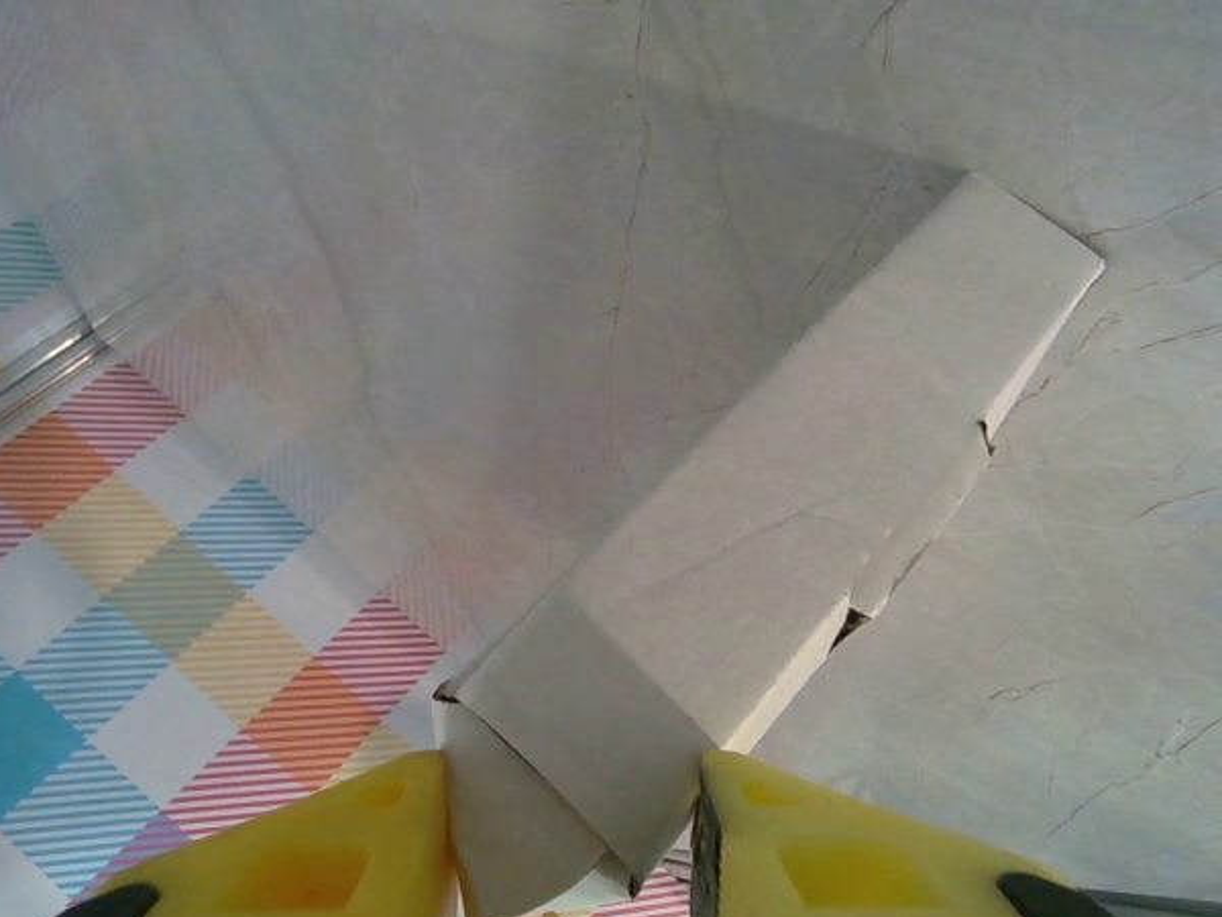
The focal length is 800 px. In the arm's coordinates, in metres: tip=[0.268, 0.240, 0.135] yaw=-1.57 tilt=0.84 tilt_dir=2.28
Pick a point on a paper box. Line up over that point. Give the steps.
Paper box: pixel (667, 651)
Spot straight below the gripper: (582, 782)
Gap right in the picture ≈ -0.001 m
Gap up in the picture ≈ 0.002 m
Picture right, in the arm's axes = (cos(yaw), sin(yaw)) = (cos(-1.57), sin(-1.57)) = (0.001, -1.000)
Picture up, in the arm's axes = (-sin(yaw), cos(yaw)) = (1.000, 0.001)
Move = gap right · picture right + gap up · picture up = -0.001 · (0.001, -1.000) + 0.002 · (1.000, 0.001) = (0.002, 0.001) m
Goal = tip + move = (0.268, 0.240) + (0.002, 0.001) = (0.270, 0.241) m
Distance to move = √(0.002² + 0.001²) = 0.002 m
Already lined up (within 0.02 m)? 0.002 < 0.02, so yes
